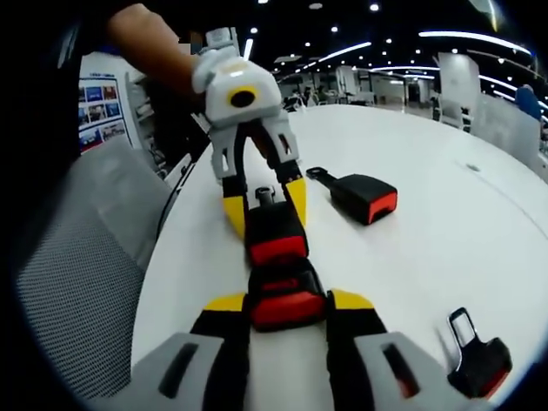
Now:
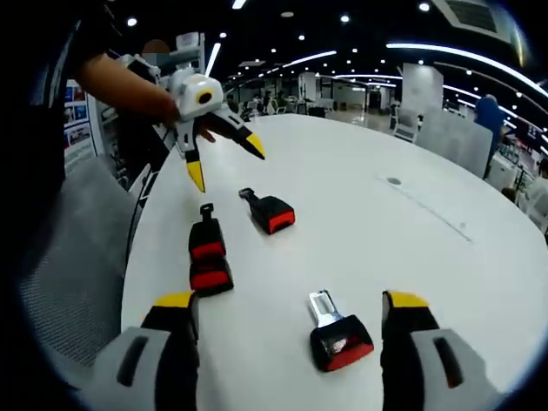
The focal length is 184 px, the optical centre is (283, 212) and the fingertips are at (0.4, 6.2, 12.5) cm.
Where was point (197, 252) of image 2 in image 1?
[260, 252]
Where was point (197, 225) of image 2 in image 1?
[254, 212]
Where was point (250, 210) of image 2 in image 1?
[330, 193]
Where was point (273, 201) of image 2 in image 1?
[364, 180]
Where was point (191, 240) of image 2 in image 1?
[248, 232]
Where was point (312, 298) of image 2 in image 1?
[450, 321]
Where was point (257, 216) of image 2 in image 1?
[344, 200]
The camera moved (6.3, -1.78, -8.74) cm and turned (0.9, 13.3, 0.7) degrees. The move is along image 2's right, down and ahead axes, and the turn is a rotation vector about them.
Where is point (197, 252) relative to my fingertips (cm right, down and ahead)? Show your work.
In image 1: (260, 252)
Lens distortion: too large to triangulate
Estimated depth ≈ 21.6 cm
Right of the camera ≈ -11.1 cm
Down from the camera ≈ 5.1 cm
Offset = (right, down, depth) − fingertips = (-11.1, 5.1, 21.6) − (0.4, 6.2, 12.5) = (-11.5, -1.1, 9.1) cm
Between the fingers? no
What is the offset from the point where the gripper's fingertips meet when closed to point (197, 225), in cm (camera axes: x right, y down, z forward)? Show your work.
In image 1: (254, 212)
Lens distortion: too large to triangulate
Estimated depth ≈ 25.6 cm
Right of the camera ≈ -13.0 cm
Down from the camera ≈ 2.0 cm
Offset = (right, down, depth) − fingertips = (-13.0, 2.0, 25.6) − (0.4, 6.2, 12.5) = (-13.4, -4.2, 13.1) cm
Between the fingers? no
